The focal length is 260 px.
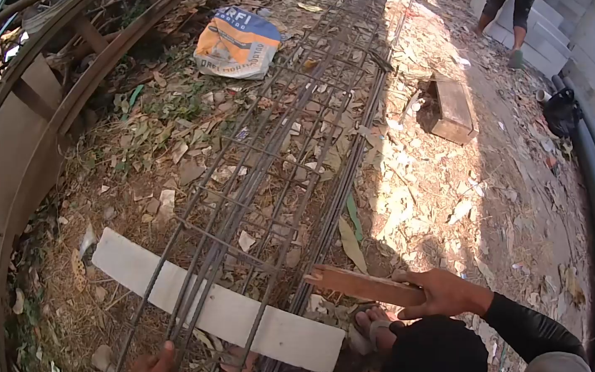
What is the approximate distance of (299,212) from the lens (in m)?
0.511

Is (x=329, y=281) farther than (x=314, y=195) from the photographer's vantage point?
No

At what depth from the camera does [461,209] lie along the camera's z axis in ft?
2.573

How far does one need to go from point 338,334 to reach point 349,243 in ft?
1.042

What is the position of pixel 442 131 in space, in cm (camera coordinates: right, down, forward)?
(56.8, -22.9, 88.8)

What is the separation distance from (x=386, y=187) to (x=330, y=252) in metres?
0.305

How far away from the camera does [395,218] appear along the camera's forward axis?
2.514 ft

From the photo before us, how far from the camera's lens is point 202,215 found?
0.727 m

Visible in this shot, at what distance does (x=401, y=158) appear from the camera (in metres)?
0.880

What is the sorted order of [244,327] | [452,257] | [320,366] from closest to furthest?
[320,366] → [244,327] → [452,257]

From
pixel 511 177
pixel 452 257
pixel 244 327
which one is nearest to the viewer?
pixel 244 327

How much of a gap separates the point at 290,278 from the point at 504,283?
0.761m

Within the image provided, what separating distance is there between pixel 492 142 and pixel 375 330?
3.273 ft

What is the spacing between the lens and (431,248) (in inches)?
28.02

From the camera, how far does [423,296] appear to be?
0.383m

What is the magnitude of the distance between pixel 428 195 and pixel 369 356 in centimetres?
56.3

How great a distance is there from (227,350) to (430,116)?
1.116 m

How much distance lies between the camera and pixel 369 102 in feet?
3.166

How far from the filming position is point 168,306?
0.418m

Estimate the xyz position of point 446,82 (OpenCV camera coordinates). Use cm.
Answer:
(64.8, -47.9, 93.7)

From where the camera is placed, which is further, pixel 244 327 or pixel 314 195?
pixel 314 195

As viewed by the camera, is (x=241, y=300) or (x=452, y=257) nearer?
(x=241, y=300)

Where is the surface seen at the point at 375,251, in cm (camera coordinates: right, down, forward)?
(23.0, 19.0, 71.1)
